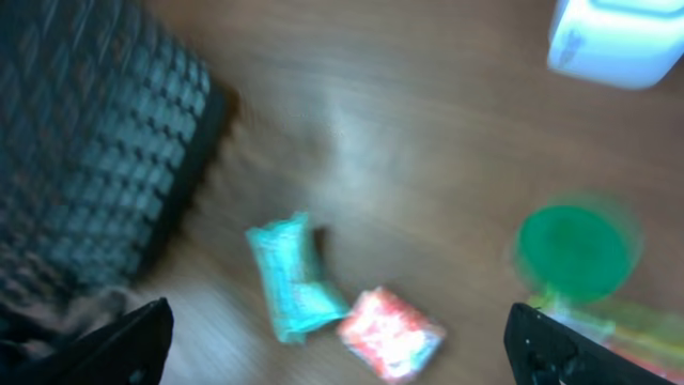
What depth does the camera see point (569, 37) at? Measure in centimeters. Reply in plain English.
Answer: The picture puts point (569, 37) at a depth of 29.8 cm.
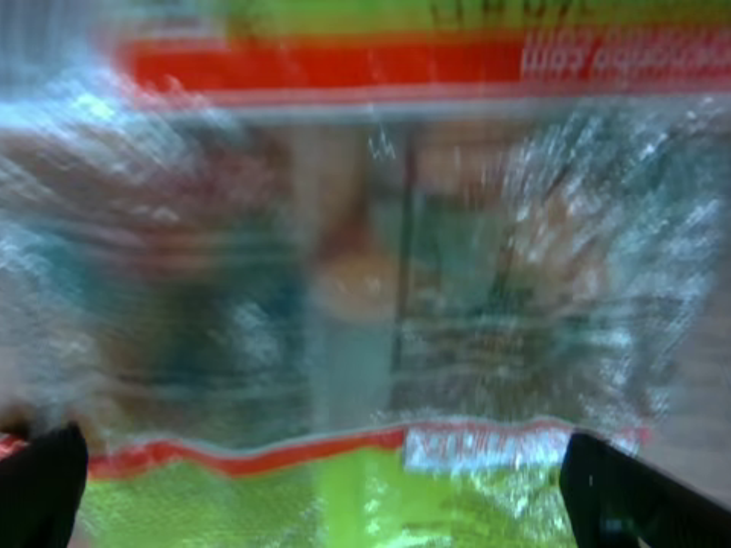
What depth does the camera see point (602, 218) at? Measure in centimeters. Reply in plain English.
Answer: The picture puts point (602, 218) at a depth of 10.4 cm.
